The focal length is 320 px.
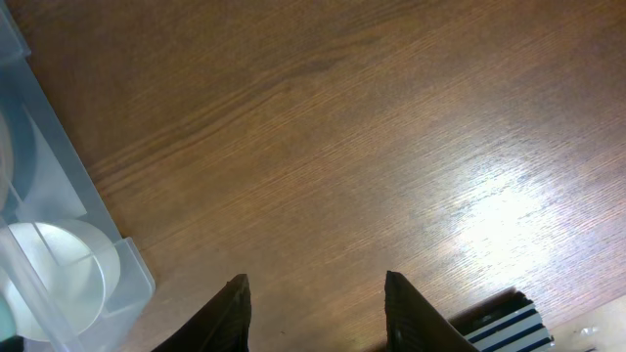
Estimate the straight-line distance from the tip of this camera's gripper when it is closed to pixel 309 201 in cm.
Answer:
24.1

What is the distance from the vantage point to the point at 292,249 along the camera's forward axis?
34.4 cm

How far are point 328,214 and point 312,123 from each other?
0.10 metres

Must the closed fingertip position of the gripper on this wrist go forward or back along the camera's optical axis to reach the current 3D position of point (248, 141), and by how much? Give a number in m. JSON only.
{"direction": "forward", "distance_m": 0.231}

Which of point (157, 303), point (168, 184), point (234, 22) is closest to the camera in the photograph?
point (234, 22)

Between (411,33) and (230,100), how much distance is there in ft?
0.62

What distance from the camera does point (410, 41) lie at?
31.0 centimetres

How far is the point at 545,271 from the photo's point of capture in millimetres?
350

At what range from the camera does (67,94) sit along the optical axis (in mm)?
317

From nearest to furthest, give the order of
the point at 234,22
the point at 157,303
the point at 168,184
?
the point at 234,22
the point at 168,184
the point at 157,303

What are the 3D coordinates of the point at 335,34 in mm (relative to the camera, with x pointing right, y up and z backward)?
(25, 137, -309)

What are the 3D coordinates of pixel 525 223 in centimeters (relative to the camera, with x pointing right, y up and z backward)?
(23.4, -5.3, -34.1)

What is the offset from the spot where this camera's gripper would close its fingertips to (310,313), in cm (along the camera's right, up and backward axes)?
(0.1, -12.1, -26.1)

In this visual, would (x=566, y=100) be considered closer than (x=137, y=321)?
Yes

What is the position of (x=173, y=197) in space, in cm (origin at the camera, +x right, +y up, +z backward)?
(-14.4, -2.3, -33.4)

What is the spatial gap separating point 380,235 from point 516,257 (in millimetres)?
155

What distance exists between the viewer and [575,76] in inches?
12.46

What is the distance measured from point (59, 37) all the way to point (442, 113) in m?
0.39

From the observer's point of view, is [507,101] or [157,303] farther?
[157,303]

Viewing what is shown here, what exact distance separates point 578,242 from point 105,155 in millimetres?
517

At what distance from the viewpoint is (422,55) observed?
0.31 m

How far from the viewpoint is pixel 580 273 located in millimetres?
351

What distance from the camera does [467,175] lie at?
13.07 inches

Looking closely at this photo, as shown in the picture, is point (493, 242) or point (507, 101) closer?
point (507, 101)

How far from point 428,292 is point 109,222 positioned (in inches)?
14.10

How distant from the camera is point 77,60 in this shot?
0.31m

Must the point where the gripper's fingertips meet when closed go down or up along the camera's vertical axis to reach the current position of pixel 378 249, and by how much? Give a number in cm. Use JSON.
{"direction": "down", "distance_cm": 4.7}
